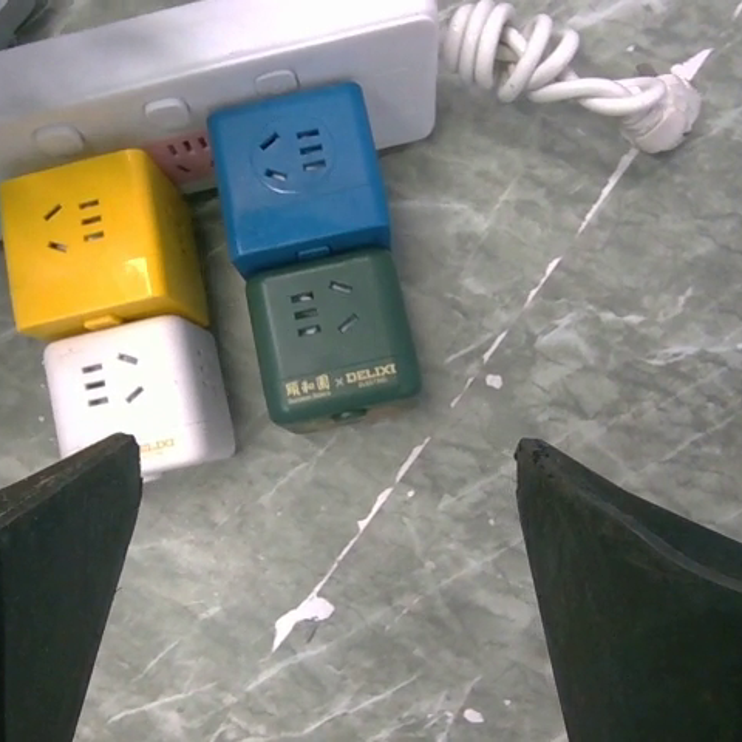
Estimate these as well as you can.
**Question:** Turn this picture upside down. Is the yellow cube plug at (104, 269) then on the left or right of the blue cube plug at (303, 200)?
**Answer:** right

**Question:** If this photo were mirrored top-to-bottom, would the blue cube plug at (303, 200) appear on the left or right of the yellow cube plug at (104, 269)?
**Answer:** right

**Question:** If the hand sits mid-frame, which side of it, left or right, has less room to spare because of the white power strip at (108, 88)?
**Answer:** left

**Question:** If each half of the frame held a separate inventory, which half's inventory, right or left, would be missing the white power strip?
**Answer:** right

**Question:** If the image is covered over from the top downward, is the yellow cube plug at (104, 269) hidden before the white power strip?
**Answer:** no

